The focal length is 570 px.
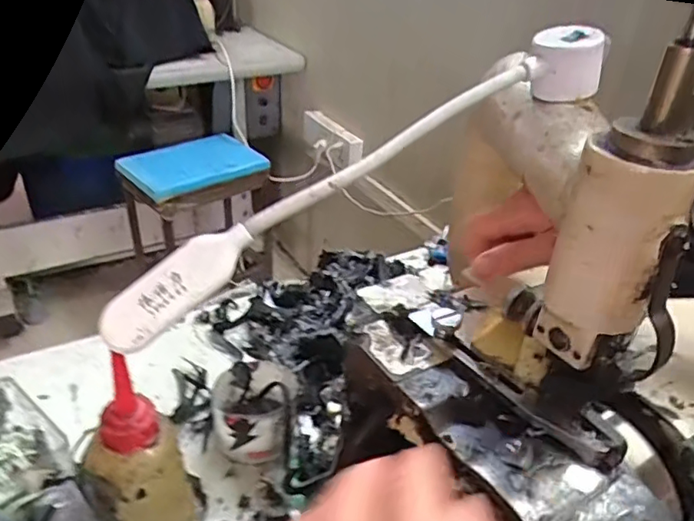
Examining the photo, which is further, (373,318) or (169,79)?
(169,79)

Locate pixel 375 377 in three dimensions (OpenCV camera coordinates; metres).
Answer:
(0.018, 0.076, 0.370)

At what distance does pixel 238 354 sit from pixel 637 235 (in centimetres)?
39.1

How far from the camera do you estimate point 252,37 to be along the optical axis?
5.085 feet

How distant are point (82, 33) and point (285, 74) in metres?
0.503

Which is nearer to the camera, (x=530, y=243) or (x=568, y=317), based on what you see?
(x=568, y=317)

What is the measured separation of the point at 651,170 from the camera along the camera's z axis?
0.239 m

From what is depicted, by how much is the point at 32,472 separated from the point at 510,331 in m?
0.336

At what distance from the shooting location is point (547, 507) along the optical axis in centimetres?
28.7

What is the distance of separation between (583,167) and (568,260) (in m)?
0.046

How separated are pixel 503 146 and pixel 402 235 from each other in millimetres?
961

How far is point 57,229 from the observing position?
1.508 m

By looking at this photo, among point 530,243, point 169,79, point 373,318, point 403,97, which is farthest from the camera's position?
point 169,79

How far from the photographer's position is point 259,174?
1366 mm

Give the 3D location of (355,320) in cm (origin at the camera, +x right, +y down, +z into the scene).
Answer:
(0.6, 4.2, 40.2)

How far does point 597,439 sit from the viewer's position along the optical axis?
305 mm

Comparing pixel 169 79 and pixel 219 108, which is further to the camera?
pixel 219 108

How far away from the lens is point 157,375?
1.724 ft

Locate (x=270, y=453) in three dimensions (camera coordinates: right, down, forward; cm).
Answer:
(-6.0, 15.2, 45.1)

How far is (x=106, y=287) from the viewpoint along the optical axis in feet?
5.546

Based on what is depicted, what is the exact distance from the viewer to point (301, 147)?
1.596 meters

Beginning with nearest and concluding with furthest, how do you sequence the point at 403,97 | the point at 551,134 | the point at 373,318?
the point at 551,134
the point at 373,318
the point at 403,97

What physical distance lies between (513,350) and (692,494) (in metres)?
0.127
